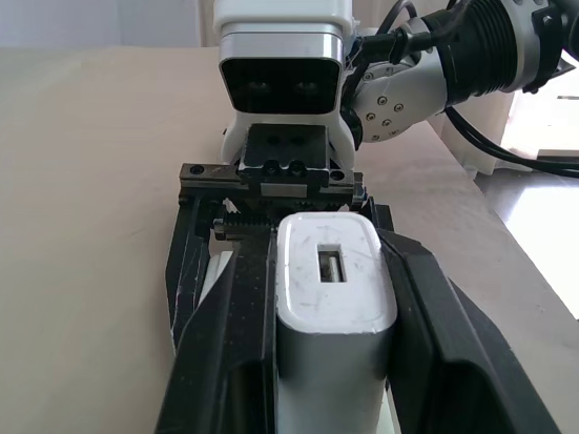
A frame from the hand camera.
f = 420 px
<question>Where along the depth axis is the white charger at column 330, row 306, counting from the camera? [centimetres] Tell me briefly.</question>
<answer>Maybe 7.5cm.</answer>
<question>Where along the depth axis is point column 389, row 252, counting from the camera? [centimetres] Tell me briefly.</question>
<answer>Maybe 8.6cm.</answer>
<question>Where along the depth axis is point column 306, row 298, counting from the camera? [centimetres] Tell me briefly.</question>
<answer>Maybe 7.7cm.</answer>
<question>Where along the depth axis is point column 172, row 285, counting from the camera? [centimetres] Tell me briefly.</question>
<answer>Maybe 15.5cm.</answer>
